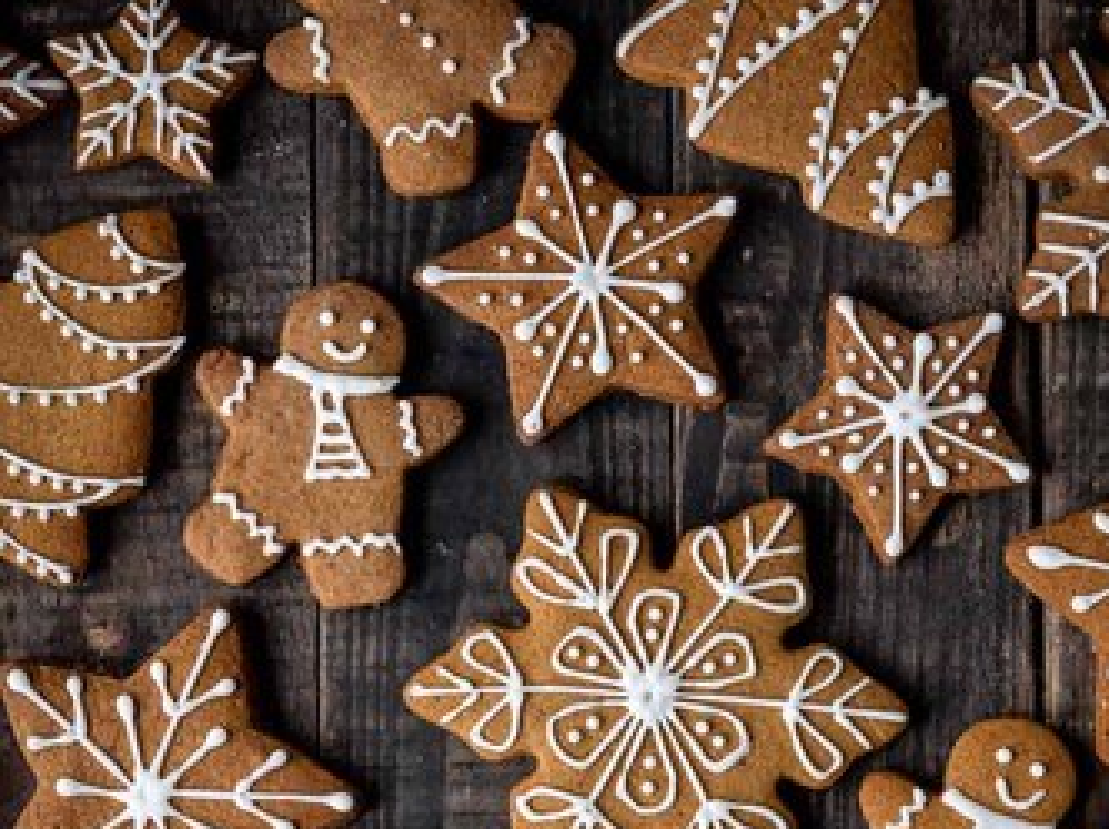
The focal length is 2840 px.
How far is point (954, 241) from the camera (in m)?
0.613
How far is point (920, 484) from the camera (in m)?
0.607
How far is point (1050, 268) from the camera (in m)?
0.606
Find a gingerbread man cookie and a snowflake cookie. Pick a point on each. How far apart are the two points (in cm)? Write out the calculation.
Gingerbread man cookie: at (411, 34), depth ~ 60.6 cm
Snowflake cookie: at (657, 700), depth ~ 60.7 cm
Offset in the image plane ~ 15.2 cm
Depth offset = 60.7 - 60.6 = 0.1 cm
Straight-line distance = sqrt(offset in the image plane**2 + depth offset**2) = sqrt(15.2**2 + 0.1**2) = 15.2 cm
